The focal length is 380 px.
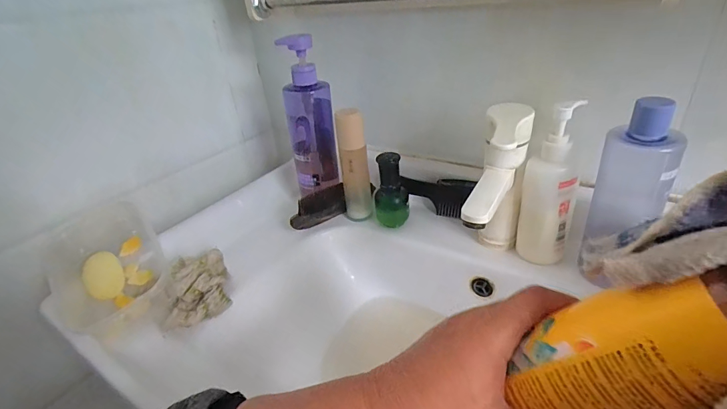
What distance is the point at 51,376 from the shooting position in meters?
0.703

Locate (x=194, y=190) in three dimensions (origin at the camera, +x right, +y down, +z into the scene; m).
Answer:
(-0.298, -0.024, 0.663)

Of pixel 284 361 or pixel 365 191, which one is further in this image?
pixel 365 191

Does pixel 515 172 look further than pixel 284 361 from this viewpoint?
No

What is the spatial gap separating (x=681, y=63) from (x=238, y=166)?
26.03 inches

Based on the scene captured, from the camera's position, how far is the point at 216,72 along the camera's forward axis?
0.634 metres

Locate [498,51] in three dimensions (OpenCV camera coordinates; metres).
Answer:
(0.174, -0.198, 0.486)

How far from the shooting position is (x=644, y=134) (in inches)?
13.70

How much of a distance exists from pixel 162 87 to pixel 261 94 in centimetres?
21.1

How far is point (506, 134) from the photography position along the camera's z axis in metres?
0.371

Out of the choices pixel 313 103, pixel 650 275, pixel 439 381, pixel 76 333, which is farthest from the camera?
pixel 313 103

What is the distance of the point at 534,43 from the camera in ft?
1.476

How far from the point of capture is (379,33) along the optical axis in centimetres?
56.2

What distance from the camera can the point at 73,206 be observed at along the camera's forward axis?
517 mm

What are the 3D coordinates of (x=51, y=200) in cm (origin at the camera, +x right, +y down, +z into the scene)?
(-38.6, -0.5, 46.5)

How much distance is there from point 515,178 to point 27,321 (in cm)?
76.4

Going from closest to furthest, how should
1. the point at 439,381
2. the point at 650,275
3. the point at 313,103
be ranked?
the point at 650,275 < the point at 439,381 < the point at 313,103

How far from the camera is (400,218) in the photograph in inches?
21.66

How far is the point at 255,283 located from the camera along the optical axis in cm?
49.0

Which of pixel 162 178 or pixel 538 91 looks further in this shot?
pixel 162 178

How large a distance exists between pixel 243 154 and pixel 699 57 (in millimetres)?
663

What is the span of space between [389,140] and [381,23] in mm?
173

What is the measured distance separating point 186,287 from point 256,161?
1.202 feet
